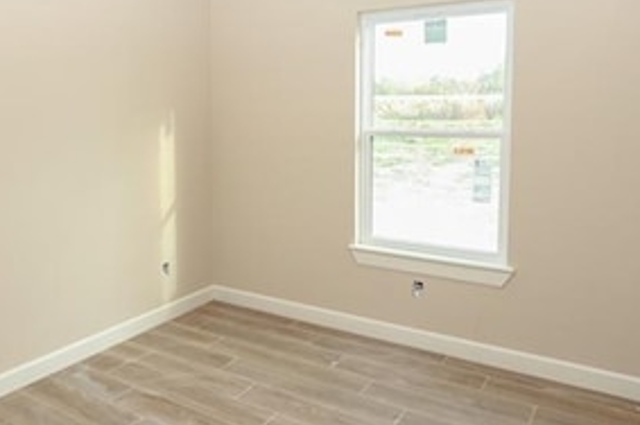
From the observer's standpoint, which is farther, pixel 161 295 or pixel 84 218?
pixel 161 295

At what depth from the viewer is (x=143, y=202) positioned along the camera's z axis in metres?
3.87

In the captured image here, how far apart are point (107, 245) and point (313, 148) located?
153 centimetres

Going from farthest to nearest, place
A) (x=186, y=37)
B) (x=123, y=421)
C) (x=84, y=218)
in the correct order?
1. (x=186, y=37)
2. (x=84, y=218)
3. (x=123, y=421)

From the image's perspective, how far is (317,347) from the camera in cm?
393

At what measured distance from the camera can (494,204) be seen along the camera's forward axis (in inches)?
147

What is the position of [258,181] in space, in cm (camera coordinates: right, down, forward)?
(-48, -24, 436)

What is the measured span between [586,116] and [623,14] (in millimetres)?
528

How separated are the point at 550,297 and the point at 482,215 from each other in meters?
0.55

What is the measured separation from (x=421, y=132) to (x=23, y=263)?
2497 millimetres

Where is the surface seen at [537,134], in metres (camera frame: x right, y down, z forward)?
(1.14, -0.45, 3.50)

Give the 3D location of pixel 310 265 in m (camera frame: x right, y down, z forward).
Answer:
(-0.10, 0.35, 4.29)

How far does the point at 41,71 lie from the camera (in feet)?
9.84

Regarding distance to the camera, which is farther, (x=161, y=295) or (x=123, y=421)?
(x=161, y=295)

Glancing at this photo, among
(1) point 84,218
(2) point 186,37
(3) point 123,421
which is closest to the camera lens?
(3) point 123,421

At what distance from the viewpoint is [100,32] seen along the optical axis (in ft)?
11.0

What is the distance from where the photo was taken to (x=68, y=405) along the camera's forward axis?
297 cm

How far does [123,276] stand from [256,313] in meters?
1.10

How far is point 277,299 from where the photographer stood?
444 centimetres

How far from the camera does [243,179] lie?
441 centimetres

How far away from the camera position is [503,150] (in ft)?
11.9

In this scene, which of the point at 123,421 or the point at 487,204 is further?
the point at 487,204

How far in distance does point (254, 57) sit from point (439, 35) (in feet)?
4.21
